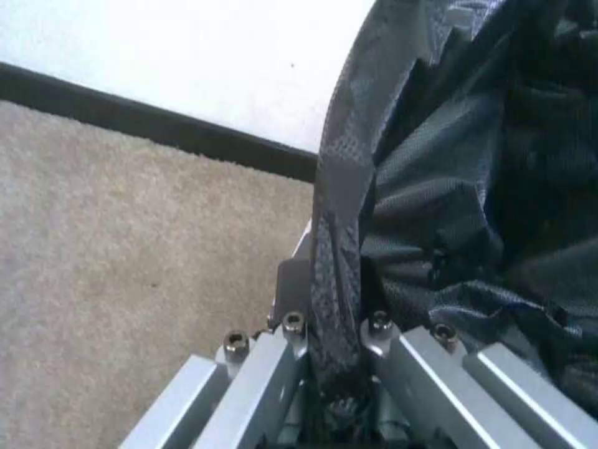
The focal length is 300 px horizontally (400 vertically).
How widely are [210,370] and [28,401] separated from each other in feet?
1.257

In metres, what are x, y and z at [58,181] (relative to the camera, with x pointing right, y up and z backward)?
(-0.363, 0.051, -0.453)

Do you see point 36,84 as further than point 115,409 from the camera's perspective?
Yes

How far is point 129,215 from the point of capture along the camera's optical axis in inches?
18.24

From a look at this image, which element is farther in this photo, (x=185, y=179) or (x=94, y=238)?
(x=185, y=179)

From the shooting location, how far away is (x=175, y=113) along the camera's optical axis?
1.667 ft

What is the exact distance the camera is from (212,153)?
553 mm

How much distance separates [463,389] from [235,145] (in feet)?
1.697

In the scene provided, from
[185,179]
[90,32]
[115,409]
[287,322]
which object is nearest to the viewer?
[287,322]

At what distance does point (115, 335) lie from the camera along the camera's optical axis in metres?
0.385

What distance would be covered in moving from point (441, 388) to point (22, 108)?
0.660 metres

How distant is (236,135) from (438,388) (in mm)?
505

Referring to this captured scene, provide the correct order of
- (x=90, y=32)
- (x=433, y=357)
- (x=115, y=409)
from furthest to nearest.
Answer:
1. (x=90, y=32)
2. (x=115, y=409)
3. (x=433, y=357)

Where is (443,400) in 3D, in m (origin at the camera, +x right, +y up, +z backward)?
(0.035, -0.031, -0.072)

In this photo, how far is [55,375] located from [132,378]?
0.270 ft

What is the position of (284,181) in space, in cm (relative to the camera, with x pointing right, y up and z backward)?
(-2.6, 6.5, -58.6)

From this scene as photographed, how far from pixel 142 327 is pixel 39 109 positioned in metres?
0.342

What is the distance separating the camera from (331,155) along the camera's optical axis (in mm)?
107

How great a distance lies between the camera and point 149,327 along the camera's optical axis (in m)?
0.402

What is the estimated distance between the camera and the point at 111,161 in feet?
1.620

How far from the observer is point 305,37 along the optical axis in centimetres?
42.5

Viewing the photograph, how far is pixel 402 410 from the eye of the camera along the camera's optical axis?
0.089 m
